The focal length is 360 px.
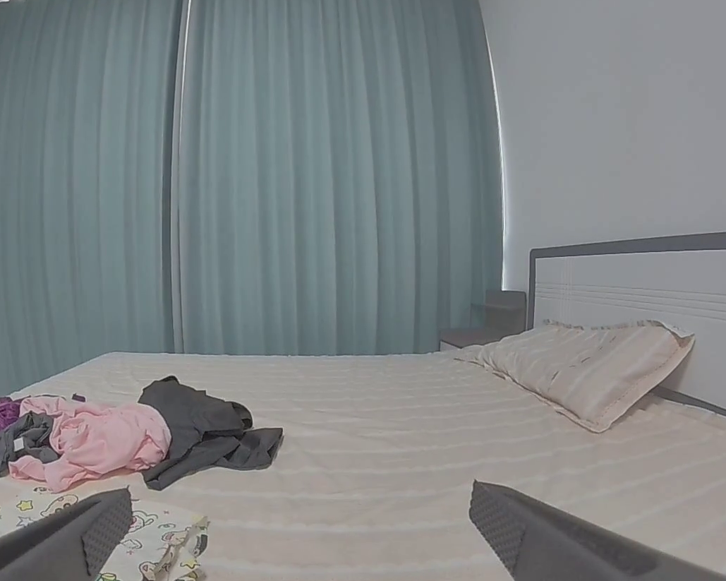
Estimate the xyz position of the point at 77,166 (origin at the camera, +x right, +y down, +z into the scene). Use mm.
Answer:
(-1553, -732, 1601)

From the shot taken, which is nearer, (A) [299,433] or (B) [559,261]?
(A) [299,433]

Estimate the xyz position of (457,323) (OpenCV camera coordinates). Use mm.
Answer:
(524, 178, 2022)

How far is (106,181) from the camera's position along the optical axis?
5.365 ft

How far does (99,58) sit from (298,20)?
3.864ft

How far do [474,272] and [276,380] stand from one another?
1.297 metres

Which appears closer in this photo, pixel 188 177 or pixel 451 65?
pixel 188 177

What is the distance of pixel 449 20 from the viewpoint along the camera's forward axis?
6.186 ft

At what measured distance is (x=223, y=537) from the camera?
388mm

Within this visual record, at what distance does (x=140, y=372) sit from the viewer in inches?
45.23

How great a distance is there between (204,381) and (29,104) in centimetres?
212.3

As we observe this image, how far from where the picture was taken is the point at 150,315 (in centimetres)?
170.2

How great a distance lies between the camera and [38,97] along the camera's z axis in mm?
1522

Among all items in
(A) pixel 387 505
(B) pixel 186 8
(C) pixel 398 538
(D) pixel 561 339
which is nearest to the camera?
(C) pixel 398 538

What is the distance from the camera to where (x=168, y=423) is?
2.052ft

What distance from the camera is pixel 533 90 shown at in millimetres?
1587

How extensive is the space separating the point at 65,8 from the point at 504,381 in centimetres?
313.4

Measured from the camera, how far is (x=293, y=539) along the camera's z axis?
0.404 m

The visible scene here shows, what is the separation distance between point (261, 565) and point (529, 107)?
1.991 m

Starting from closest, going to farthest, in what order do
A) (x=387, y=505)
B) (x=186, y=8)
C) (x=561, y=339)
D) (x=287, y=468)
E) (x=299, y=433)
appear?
1. (x=387, y=505)
2. (x=287, y=468)
3. (x=299, y=433)
4. (x=561, y=339)
5. (x=186, y=8)

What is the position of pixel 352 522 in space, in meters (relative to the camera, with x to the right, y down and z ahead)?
(-0.005, 0.318, 0.452)

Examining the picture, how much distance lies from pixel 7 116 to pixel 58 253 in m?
1.027

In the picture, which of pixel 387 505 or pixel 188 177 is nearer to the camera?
pixel 387 505
